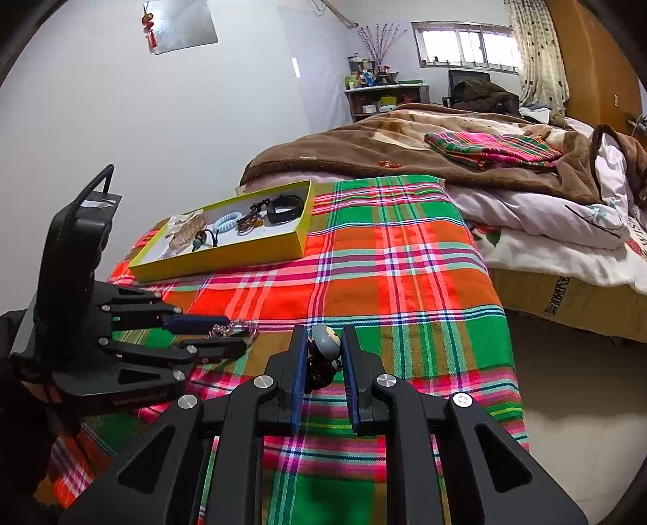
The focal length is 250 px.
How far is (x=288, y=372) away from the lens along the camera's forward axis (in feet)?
0.275

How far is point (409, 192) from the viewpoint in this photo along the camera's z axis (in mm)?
325

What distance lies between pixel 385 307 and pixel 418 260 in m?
0.063

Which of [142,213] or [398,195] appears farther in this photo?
[142,213]

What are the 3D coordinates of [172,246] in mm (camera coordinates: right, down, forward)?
(-230, -39, 336)

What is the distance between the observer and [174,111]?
808 mm

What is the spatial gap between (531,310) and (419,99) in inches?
81.79

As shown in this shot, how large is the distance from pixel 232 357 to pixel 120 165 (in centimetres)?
102.1

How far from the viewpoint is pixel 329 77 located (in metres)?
1.635

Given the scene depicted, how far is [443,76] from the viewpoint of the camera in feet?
5.303

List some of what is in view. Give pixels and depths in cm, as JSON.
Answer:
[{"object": "small grey-headed figurine charm", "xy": [324, 355], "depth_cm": 10.9}, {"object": "bright plaid cloth", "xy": [404, 259], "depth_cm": 22.3}]

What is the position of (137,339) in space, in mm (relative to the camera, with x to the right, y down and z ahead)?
(-207, 77, 217)

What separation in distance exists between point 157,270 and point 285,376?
296 mm

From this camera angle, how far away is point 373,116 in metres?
0.938

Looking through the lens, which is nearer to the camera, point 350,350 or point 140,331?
point 350,350

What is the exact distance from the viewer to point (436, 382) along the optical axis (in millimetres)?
130

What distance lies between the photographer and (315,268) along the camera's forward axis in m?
0.241

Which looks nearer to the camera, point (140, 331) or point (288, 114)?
point (140, 331)
